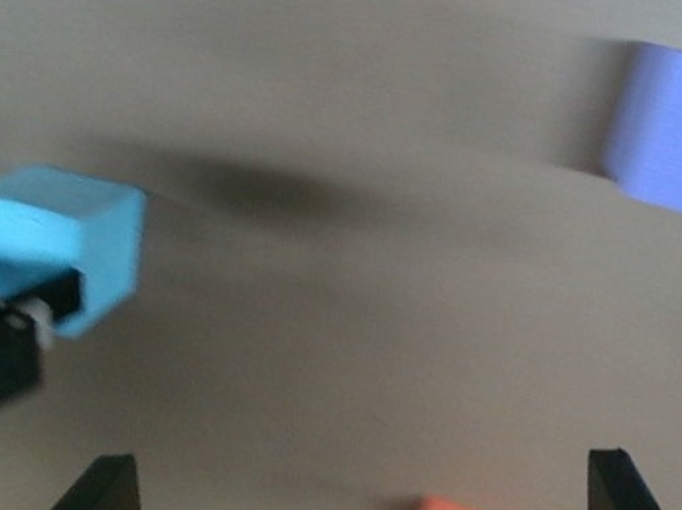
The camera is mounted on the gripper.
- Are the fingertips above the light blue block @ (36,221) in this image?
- No.
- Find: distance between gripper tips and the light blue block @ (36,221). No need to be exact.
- Roughly 24cm.
